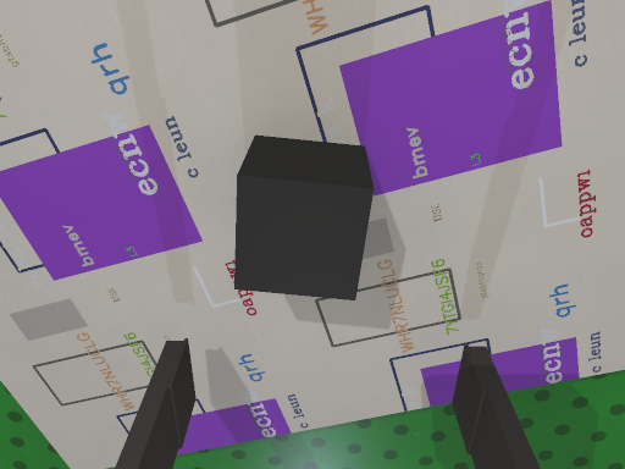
Along the approach vector, what's the offset from the TCP to the book, in inches? -> Approximately 0.4 inches
Can you tell how far the cube is from the camera, in inches? -> Approximately 3.5 inches
how much further forward from fingertips to pixel (575, 276)
In inches, please. -> Approximately 0.4 inches
Up or down from the gripper's aim in the wrist cam: how far to the book, in inches? -> 1.4 inches up
What's the along-axis gap between the gripper tips and pixel (402, 381), in inches? -> Approximately 0.4 inches
How far does the arm still need to advance before the fingertips are even with pixel (307, 335), in inches? -> Approximately 0.4 inches
In the wrist camera image, what side-to-side and up-down translation aligns the tool tip with the cube, in inches? -> 0.2 inches to the left, 2.0 inches up
